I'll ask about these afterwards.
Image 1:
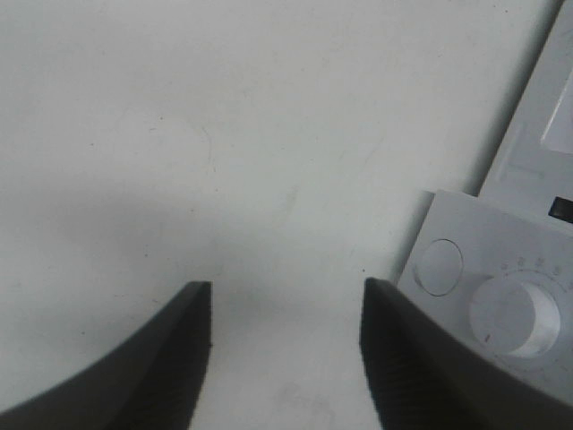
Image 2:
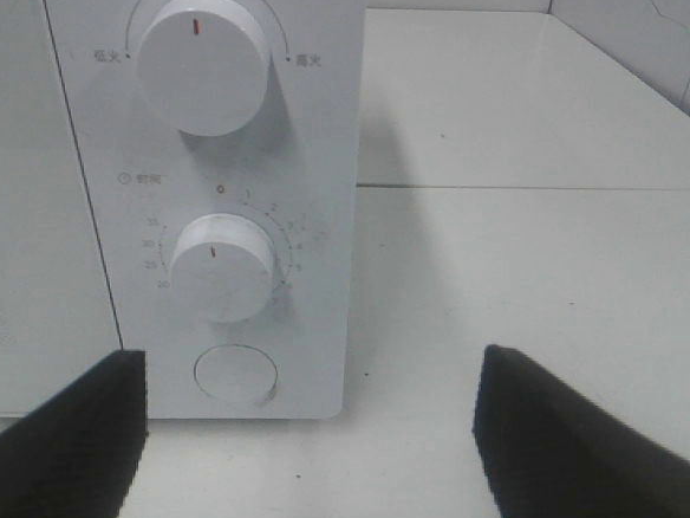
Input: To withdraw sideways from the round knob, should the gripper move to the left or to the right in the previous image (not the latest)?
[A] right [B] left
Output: B
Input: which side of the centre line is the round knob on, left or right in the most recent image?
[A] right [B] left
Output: B
